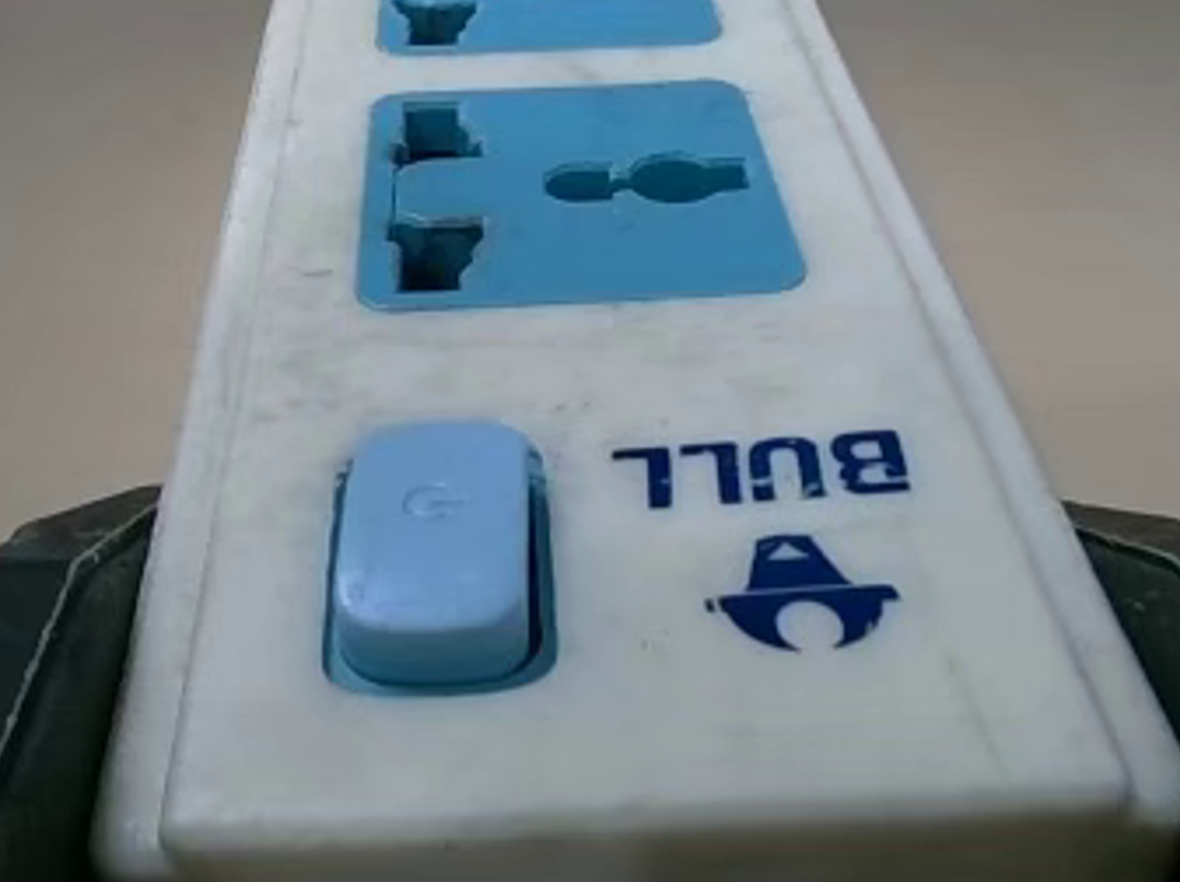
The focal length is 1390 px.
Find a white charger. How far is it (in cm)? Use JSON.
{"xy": [635, 691], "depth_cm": 6.8}
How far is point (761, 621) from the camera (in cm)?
7.1
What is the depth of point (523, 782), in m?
0.064
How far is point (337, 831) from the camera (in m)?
0.063
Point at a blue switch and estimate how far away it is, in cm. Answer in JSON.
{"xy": [435, 568], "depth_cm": 6.9}
